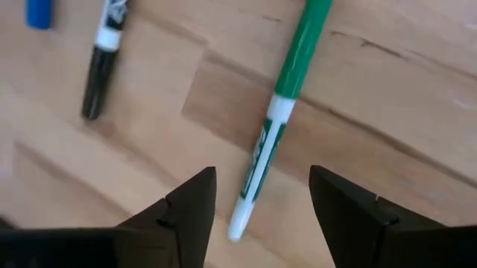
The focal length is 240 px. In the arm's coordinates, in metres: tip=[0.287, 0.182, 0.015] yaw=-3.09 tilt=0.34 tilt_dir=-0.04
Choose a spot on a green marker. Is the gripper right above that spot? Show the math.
Green marker: pixel (279, 112)
Going straight down, the gripper lands at: (274, 159)
Error right in the image ~ 0.001 m
Error up in the image ~ 0.026 m
Image right, in the arm's axes = (cos(yaw), sin(yaw)) = (cos(-3.09), sin(-3.09)) = (-0.999, -0.052)
Image up, in the arm's axes = (-sin(yaw), cos(yaw)) = (0.052, -0.999)
Move = error right * image right + error up * image up = 0.001 * (-0.999, -0.052) + 0.026 * (0.052, -0.999) = (0.000, -0.026) m
New position = tip + move = (0.287, 0.182) + (0.000, -0.026) = (0.287, 0.156) m
Length of the move = sqrt(0.000**2 + (-0.026)**2) = 0.026 m
Lined up (within 0.02 m)? 0.026 >= 0.02, so no
